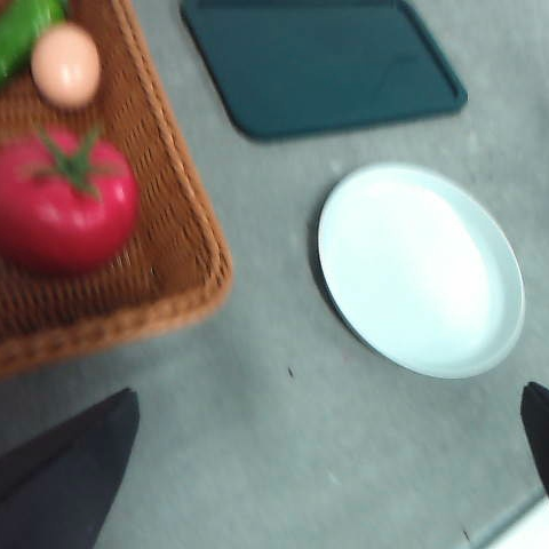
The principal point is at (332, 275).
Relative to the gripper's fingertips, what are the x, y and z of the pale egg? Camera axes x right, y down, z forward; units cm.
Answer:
[-17.6, -16.8, 22.1]
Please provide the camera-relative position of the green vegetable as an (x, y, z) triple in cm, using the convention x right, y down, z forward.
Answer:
[-21.6, -15.0, 34.2]
